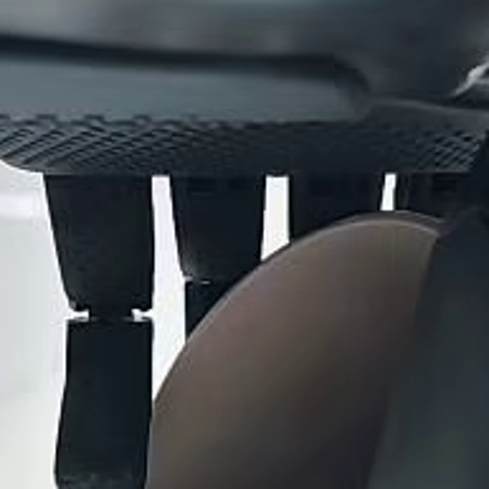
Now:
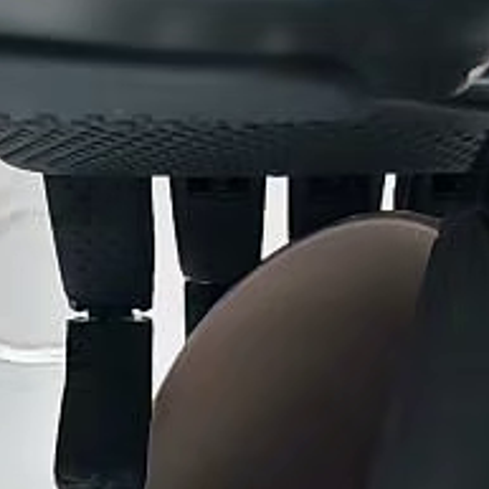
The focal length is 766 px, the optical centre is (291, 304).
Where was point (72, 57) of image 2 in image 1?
on the gripper
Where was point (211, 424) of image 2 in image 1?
moved
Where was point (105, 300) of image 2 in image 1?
on the gripper
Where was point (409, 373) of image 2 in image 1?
on the gripper
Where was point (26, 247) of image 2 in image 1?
hidden
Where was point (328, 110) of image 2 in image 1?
on the gripper
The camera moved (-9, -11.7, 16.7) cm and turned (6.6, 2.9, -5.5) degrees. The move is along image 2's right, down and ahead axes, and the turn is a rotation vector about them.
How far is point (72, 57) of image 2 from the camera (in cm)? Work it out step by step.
Same point in image 1: it moves with the camera, so can't triangulate
Depth ≈ 5.8 cm
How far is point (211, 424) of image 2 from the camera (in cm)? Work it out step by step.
Same point in image 1: it moved, so can't triangulate
Depth ≈ 14.0 cm
